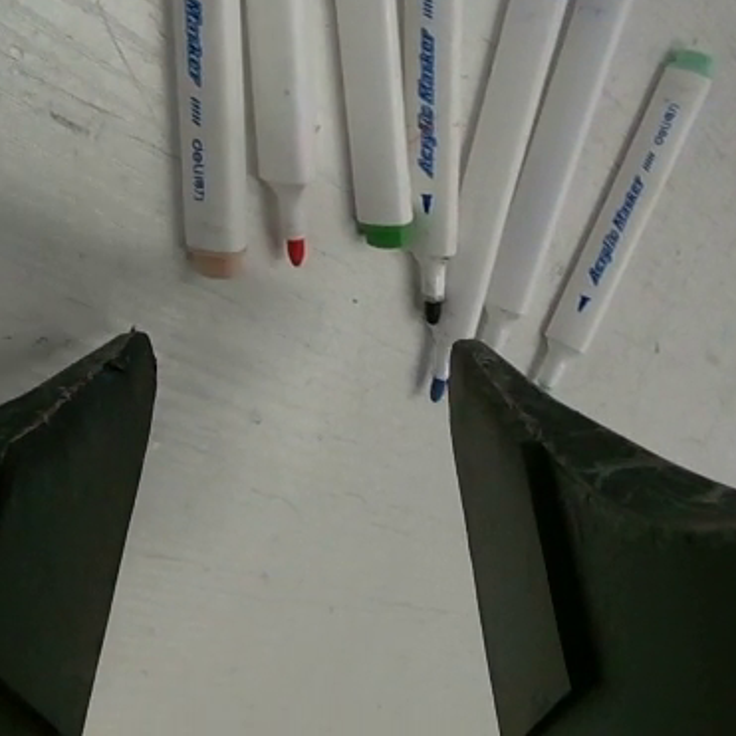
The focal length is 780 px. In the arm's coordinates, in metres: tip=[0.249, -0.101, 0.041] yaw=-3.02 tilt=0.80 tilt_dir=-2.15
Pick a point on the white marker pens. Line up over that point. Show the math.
White marker pens: pixel (364, 24)
Spot straight below the gripper: (228, 308)
Error right in the image: about 0.028 m
Error up in the image: about 0.060 m
Image right, in the arm's axes = (cos(yaw), sin(yaw)) = (cos(-3.02), sin(-3.02)) = (-0.993, -0.121)
Image up, in the arm's axes = (-sin(yaw), cos(yaw)) = (0.121, -0.993)
Move = error right * image right + error up * image up = 0.028 * (-0.993, -0.121) + 0.060 * (0.121, -0.993) = (-0.021, -0.063) m
Target = tip + move = (0.249, -0.101) + (-0.021, -0.063) = (0.228, -0.164) m
Distance to move = sqrt((-0.021)^2 + (-0.063)^2) = 0.066 m
Lined up to begin with (within 0.02 m)? 0.066 >= 0.02, so no
